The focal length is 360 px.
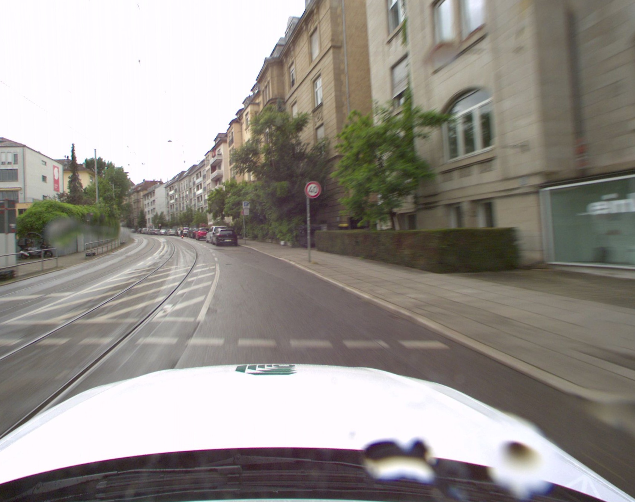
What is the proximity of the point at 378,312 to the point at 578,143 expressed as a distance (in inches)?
297

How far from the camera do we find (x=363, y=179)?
1319 centimetres

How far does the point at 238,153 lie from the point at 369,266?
644 inches

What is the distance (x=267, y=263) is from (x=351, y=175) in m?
5.32

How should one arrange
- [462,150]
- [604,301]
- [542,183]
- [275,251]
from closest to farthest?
[604,301], [542,183], [462,150], [275,251]

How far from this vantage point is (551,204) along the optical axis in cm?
992

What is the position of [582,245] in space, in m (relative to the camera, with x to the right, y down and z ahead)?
(6.41, -0.18, 10.22)

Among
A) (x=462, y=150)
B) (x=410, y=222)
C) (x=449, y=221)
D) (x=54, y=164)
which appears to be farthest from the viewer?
(x=54, y=164)

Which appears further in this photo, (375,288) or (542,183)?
(542,183)

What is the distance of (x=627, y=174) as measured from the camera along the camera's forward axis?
8.23 m

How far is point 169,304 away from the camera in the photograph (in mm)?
7523

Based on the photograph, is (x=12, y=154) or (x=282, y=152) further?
(x=12, y=154)

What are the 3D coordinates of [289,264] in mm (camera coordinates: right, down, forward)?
(-1203, 527, 14356)

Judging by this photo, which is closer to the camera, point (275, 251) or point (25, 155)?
point (275, 251)

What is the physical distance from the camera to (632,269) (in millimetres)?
8701

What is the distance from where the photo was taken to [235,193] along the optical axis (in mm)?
38214

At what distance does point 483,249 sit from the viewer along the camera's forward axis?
990cm

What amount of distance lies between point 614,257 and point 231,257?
50.4 feet

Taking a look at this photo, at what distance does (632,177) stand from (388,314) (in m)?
5.78

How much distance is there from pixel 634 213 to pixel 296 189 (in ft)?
54.7

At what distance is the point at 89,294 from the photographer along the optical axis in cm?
920

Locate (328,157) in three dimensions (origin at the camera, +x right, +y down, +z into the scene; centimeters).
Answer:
(57, -661, 2621)

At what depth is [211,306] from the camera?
7366mm
